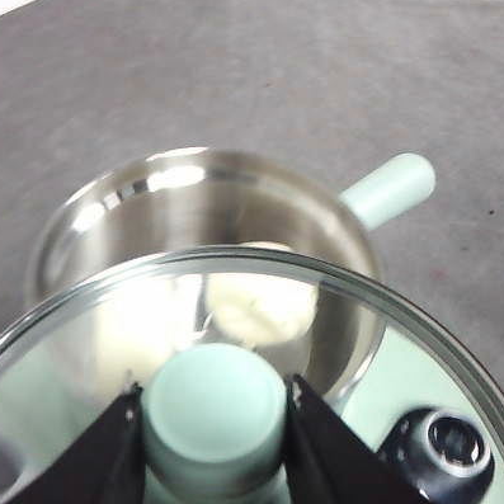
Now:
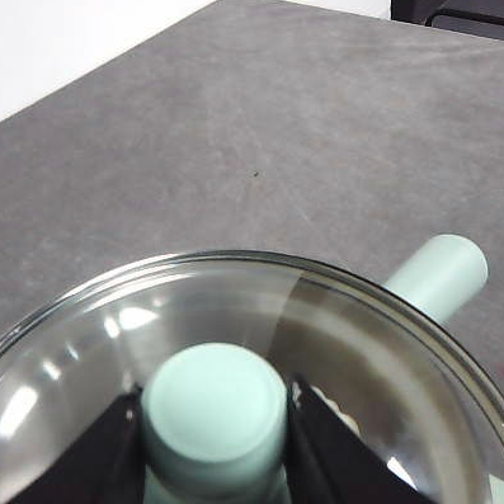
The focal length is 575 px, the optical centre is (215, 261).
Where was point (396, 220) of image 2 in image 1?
[381, 143]
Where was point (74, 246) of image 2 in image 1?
[100, 126]
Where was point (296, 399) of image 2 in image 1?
on the gripper
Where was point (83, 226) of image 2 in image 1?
[109, 109]
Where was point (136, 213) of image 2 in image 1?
[157, 105]
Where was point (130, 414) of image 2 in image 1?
on the gripper
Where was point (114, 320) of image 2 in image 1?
[157, 173]
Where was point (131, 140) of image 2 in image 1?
[158, 35]
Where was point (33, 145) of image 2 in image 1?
[67, 26]
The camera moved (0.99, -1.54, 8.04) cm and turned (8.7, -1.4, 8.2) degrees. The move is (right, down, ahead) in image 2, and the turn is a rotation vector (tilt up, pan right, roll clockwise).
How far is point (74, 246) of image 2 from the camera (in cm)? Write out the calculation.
In image 1: (100, 126)
Lens distortion: small
Without the rotation = (100, 126) rotated by (-8.7, 1.4, -8.2) degrees = (105, 232)
Shift in x = 105 - 74 = 31 px
Pixels from centre = 105 - 215 = -110 px
Depth = (focal length * move right - pixels from centre * move ahead) / shift = (575 * 0.99 - (-110) * 8.04) / 31 = (569.25 - (-884.4)) / 31 = 1453.65 / 31 = 46.9 cm
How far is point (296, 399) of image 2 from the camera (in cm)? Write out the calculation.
In image 1: it moves with the camera, so can't triangulate
Depth by eye: about 10.8 cm
